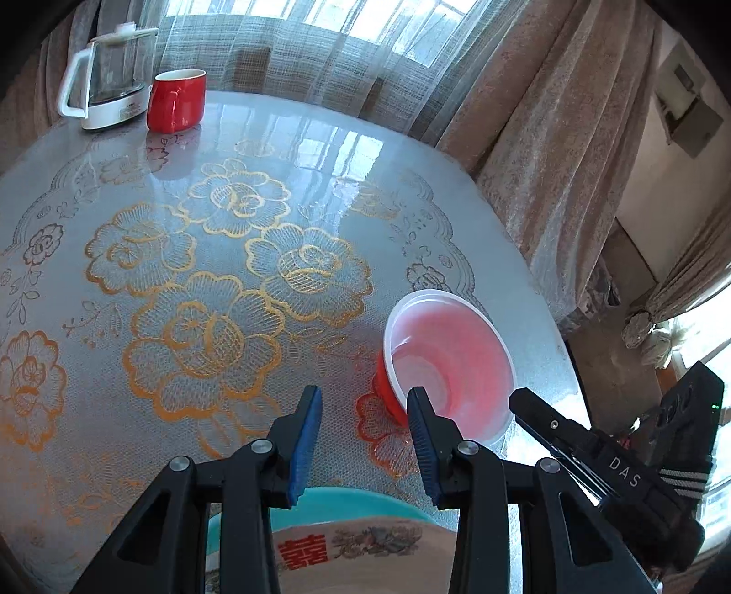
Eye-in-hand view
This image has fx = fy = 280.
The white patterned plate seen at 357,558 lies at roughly 9.5 cm from the camera.
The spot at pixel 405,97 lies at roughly 66.6 cm from the camera.
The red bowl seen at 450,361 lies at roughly 22.2 cm from the camera.
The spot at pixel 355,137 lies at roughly 43.7 cm from the camera.
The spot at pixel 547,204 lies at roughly 66.7 cm from the camera.
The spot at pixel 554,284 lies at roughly 101.2 cm from the camera.
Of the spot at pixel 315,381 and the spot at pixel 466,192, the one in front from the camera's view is the spot at pixel 315,381.
